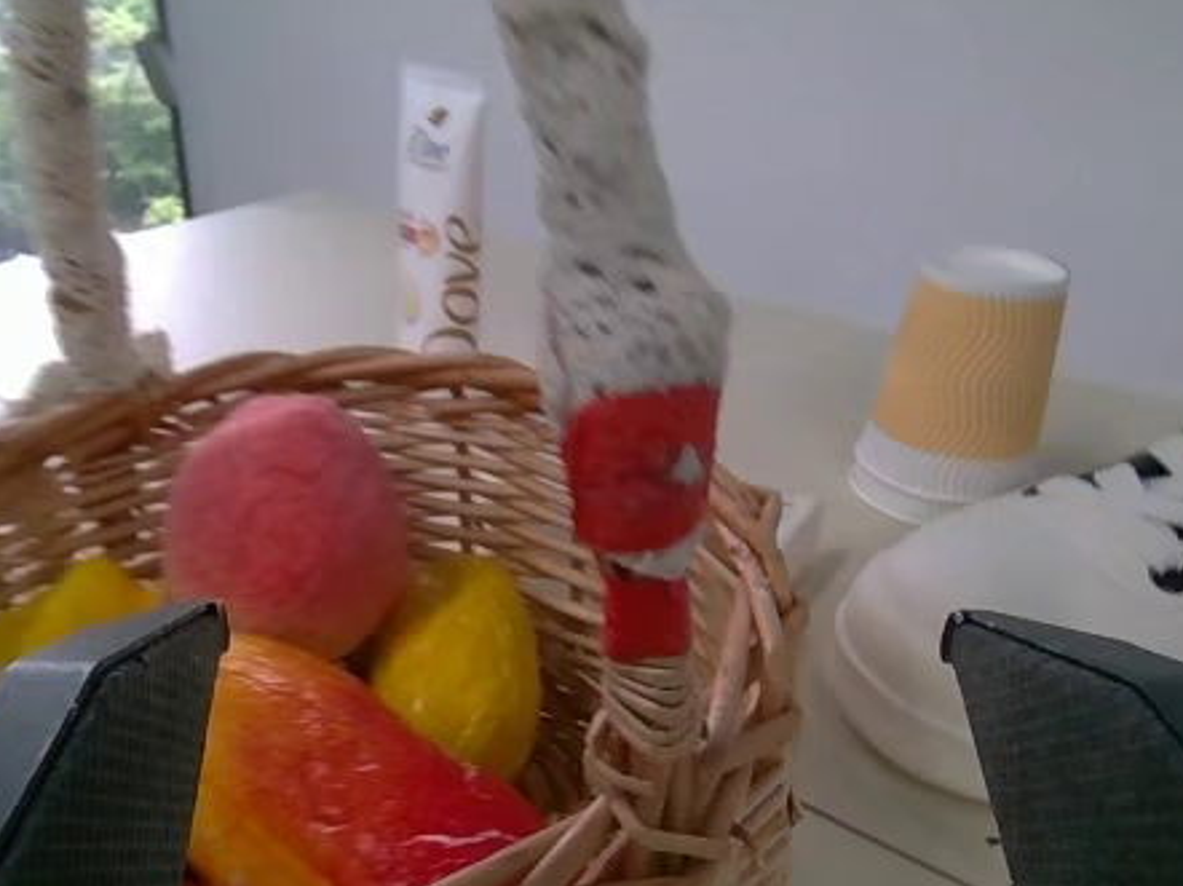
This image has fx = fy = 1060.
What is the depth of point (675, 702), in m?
0.130
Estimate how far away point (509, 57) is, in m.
0.111
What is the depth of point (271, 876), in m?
0.180
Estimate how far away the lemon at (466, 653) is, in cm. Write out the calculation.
Physical size ≈ 4.0 cm
Edge pixels: (397, 610), (538, 698)
Size in the image = sqrt((538 - 397)^2 + (698 - 610)^2) = 166 px
Depth = focal length * physical size / size in the image = 1060 * 4.0 / 166 = 25.5 cm
